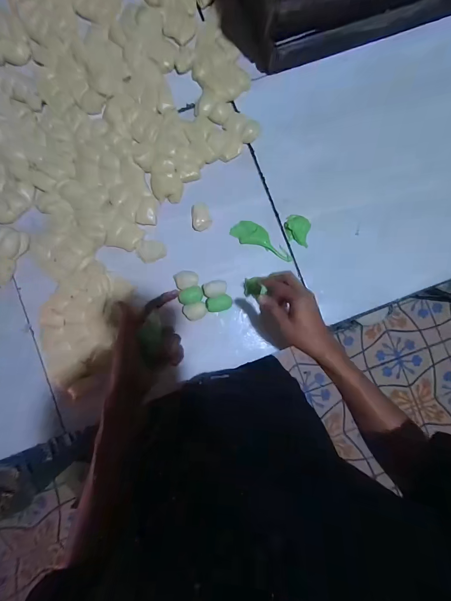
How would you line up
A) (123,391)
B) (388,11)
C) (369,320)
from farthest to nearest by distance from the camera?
(369,320) → (388,11) → (123,391)

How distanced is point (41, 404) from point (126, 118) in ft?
1.910

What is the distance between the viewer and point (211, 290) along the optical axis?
1.621 feet

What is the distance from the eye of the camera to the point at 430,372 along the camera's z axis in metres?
1.375

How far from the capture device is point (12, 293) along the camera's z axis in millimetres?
496

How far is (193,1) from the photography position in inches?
20.16

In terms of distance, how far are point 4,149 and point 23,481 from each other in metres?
0.715

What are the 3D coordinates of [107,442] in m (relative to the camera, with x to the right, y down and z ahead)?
(-0.152, 0.183, 0.348)

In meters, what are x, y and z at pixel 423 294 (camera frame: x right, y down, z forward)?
(0.998, -0.028, 1.355)

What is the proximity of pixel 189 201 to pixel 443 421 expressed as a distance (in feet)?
5.528

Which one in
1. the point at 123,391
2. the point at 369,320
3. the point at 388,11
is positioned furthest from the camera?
the point at 369,320

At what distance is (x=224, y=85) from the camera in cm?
51.3

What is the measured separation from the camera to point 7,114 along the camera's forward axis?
49.5cm

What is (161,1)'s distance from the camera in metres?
0.504

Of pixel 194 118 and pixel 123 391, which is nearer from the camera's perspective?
pixel 123 391

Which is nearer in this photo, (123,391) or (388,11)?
(123,391)

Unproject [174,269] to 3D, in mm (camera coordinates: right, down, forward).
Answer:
(-94, -58, 499)

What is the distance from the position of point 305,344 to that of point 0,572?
1.950 meters

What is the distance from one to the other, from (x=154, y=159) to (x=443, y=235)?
62.1 centimetres

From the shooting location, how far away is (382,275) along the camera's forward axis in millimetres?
711

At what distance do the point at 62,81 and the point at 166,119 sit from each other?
198mm

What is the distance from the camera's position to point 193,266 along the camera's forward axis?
500 millimetres

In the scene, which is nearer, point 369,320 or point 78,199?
point 78,199
